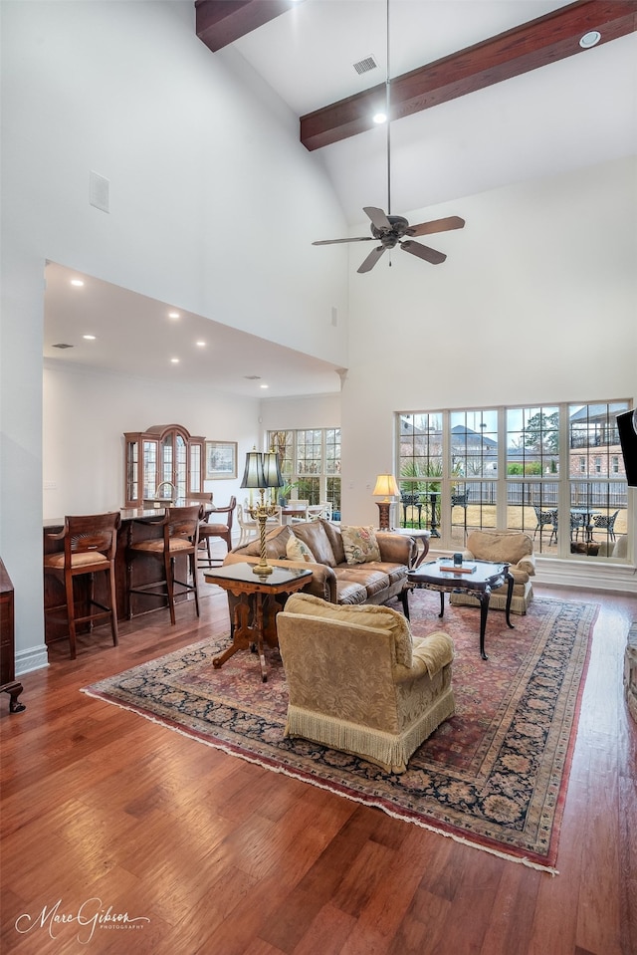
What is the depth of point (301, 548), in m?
4.303
